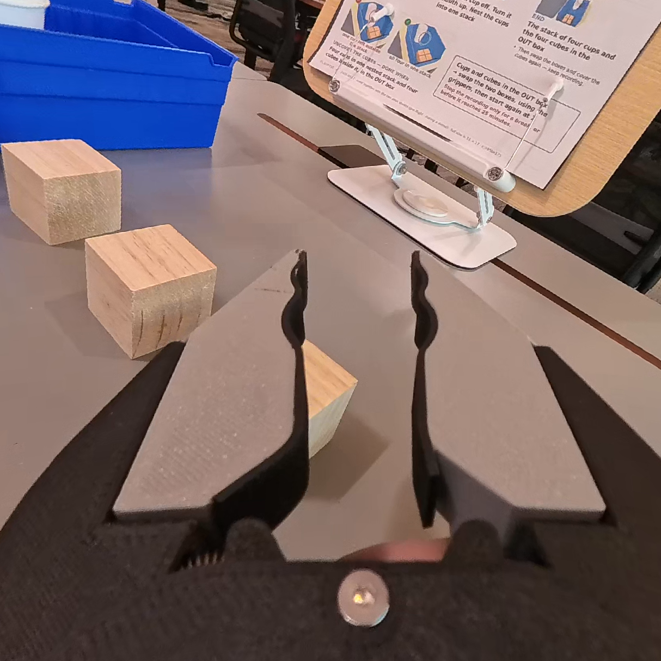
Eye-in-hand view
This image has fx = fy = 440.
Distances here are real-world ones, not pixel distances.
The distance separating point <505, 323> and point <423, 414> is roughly 3.5 cm.
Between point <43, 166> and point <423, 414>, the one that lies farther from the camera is point <43, 166>.
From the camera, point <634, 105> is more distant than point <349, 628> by 26.8 cm.
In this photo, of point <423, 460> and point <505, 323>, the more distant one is point <505, 323>.
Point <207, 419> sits 7.9 cm from the camera.
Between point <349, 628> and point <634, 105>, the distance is 41.8 cm.
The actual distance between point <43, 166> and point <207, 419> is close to 29.1 cm.
